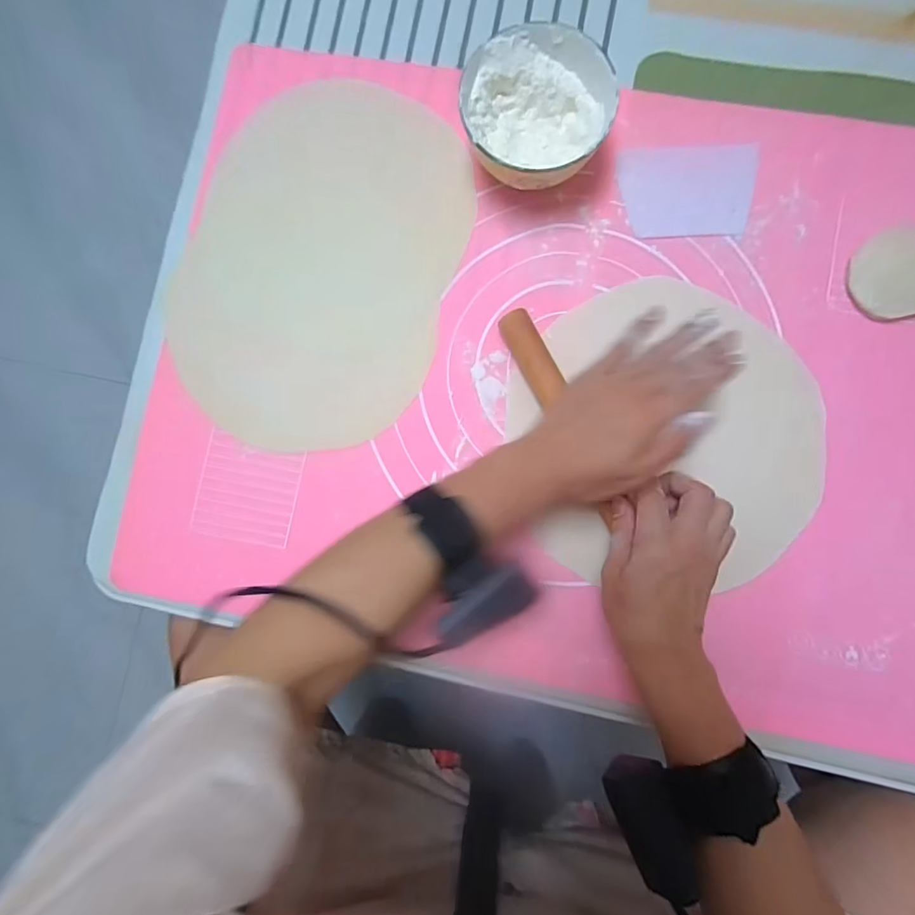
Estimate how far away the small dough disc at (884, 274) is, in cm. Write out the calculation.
Opposite edges: (883, 230), (883, 321)
Physical span ~ 7.3 cm
Apparent span = 321 - 230 = 91 px
Focal length ~ 480 px
Distance from the camera = focal length * physical span / apparent span = 480 * 7.3 / 91 = 38.5 cm
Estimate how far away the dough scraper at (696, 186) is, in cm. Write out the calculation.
Opposite edges: (617, 183), (756, 180)
Physical span ~ 11.8 cm
Apparent span = sqrt((756 - 617)**2 + (183 - 180)**2) = 139 px
Distance from the camera = focal length * physical span / apparent span = 480 * 11.8 / 139 = 40.7 cm
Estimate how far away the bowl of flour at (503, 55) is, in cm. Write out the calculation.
Opposite edges: (538, 22), (538, 189)
Physical span ~ 13.5 cm
Apparent span = 189 - 22 = 167 px
Distance from the camera = focal length * physical span / apparent span = 480 * 13.5 / 167 = 38.8 cm
